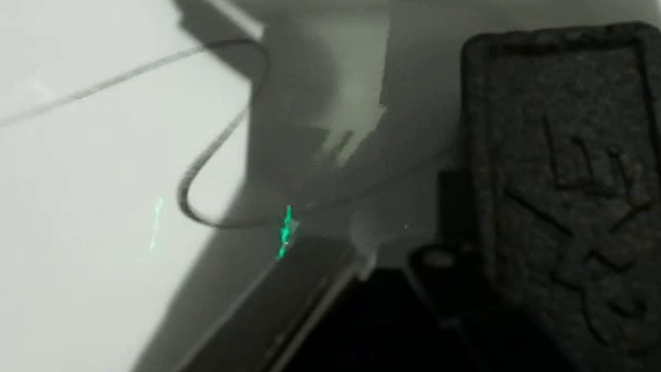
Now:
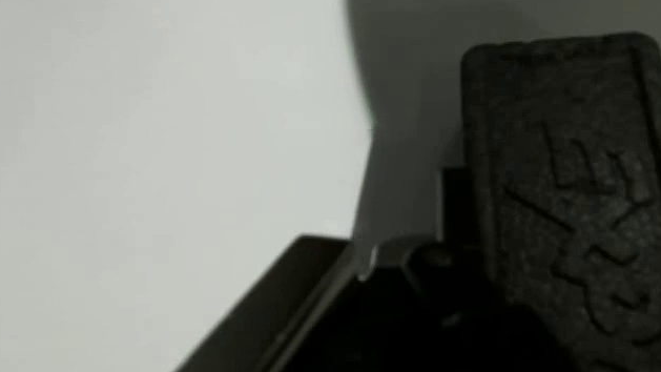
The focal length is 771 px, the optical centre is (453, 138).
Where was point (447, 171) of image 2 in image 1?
on the gripper
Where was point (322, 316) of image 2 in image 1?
on the gripper
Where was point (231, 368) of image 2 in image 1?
on the gripper
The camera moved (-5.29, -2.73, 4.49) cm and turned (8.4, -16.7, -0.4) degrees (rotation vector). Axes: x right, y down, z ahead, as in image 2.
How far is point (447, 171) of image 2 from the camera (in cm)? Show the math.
In image 1: it moves with the camera, so can't triangulate
Depth by eye ~ 15.6 cm
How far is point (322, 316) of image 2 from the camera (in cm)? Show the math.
In image 1: it moves with the camera, so can't triangulate
Depth by eye ~ 10.8 cm
